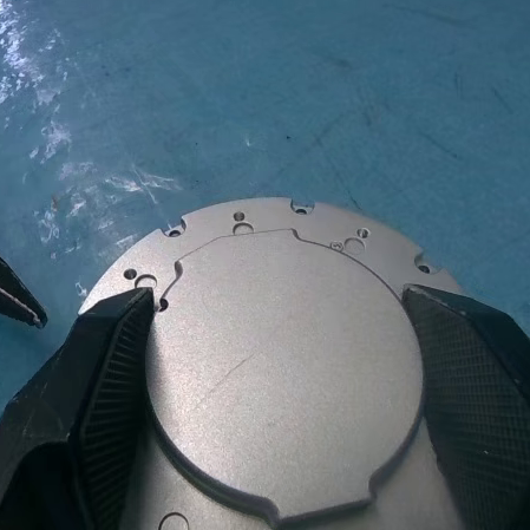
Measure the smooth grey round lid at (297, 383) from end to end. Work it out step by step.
Real size ≈ 5.4 cm
Opposite edges: (154, 320), (411, 434)
Size in pixels = sqrt((411 - 154)^2 + (434 - 320)^2) = 281 px
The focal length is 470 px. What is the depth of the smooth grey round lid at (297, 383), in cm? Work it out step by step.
Depth = focal length * real size / size in pixels = 470 * 5.4 / 281 = 9.0 cm
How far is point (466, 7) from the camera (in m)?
0.248
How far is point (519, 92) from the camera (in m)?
0.207
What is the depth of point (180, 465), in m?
0.082
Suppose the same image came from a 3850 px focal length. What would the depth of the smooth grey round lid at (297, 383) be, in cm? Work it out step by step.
Depth = focal length * real size / size in pixels = 3850 * 5.4 / 281 = 74.0 cm
